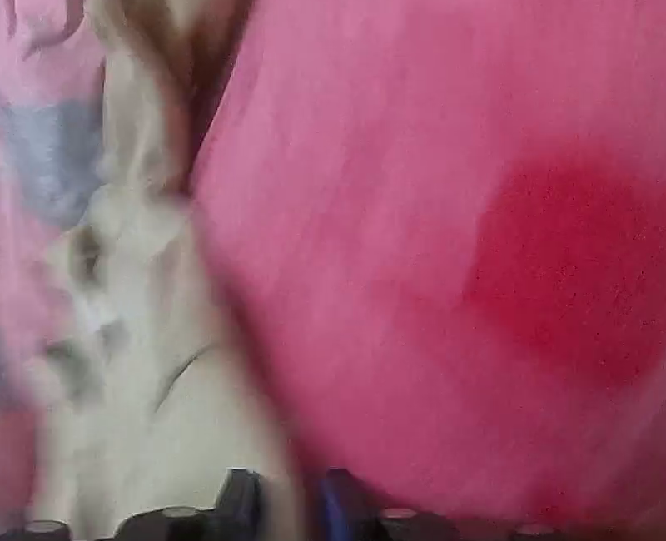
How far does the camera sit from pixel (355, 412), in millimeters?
172 millimeters

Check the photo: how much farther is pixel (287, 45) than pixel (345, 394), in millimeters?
113 millimeters

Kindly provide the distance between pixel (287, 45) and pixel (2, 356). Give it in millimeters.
704 millimeters

